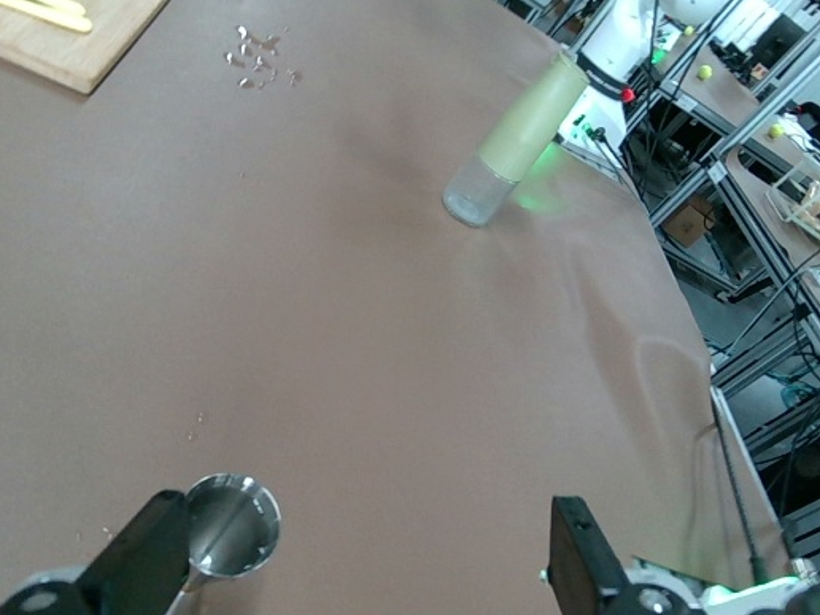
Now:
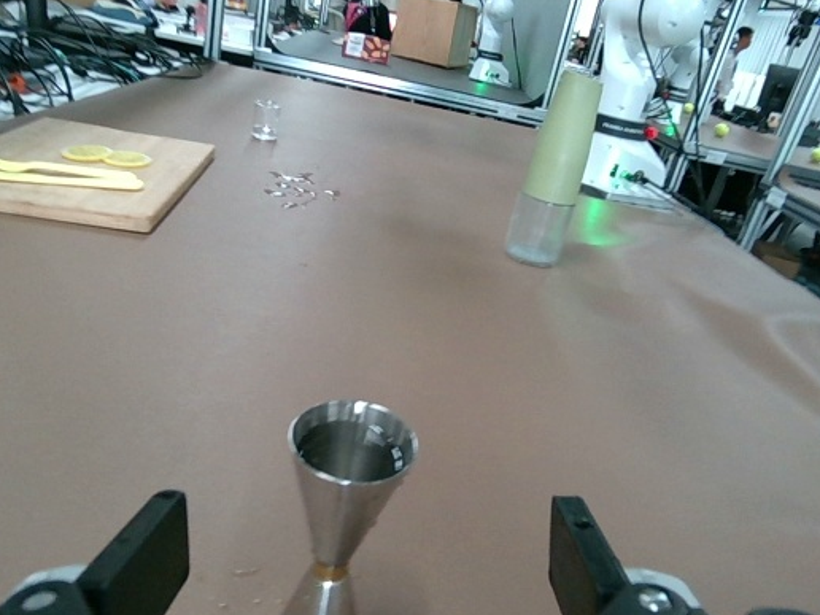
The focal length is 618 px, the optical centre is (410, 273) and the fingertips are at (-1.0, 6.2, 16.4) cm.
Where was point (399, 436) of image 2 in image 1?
[273, 515]
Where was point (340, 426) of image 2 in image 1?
[229, 491]
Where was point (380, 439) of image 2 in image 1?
[257, 512]
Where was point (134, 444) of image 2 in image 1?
[38, 382]
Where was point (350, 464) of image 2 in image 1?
[227, 525]
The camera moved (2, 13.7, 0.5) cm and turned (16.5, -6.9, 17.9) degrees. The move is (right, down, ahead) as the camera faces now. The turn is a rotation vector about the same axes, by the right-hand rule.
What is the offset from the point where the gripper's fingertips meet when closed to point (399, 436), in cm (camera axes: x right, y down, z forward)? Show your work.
Match in image 1: (273, 515)
Lens distortion: small
Without the rotation = (273, 515) rotated by (-16.5, 6.9, -17.9) degrees = (456, 772)
Disparity in y = 772 − 436 = 336 px
Pixels from centre = 772 − 273 = 499 px
Depth = (focal length × move down − pixels from centre × move ahead) / disparity = (618 × 13.7 − 499 × 0.5) / 336 = (8466.6 − 249.5) / 336 = 8217.1 / 336 = 24.5 cm
Right of the camera = (x − centre x) × depth / focal length = (399 − 410) × 24.5 / 618 = -0.4 cm
Down from the camera = (y − centre y) × depth / focal length = (436 − 273) × 24.5 / 618 = 6.5 cm
Offset = (right, down, depth) − fingertips = (-0.4, 6.5, 24.5) − (-1.0, 6.2, 16.4) = (0.6, 0.3, 8.1) cm
Between the fingers? no
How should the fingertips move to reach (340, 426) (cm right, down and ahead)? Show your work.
Match in image 1: (229, 491)
Lens distortion: small
Without the rotation = (229, 491) rotated by (-16.5, 6.9, -17.9) degrees = (399, 753)
Disparity in y = 753 − 426 = 327 px
Pixels from centre = 753 − 273 = 480 px
Depth = (focal length × move down − pixels from centre × move ahead) / disparity = (618 × 13.7 − 480 × 0.5) / 327 = (8466.6 − 240) / 327 = 8226.6 / 327 = 25.2 cm
Right of the camera = (x − centre x) × depth / focal length = (340 − 410) × 25.2 / 618 = -2.9 cm
Down from the camera = (y − centre y) × depth / focal length = (426 − 273) × 25.2 / 618 = 6.2 cm
Offset = (right, down, depth) − fingertips = (-2.9, 6.2, 25.2) − (-1.0, 6.2, 16.4) = (-1.9, 0.0, 8.8) cm
Between the fingers? no
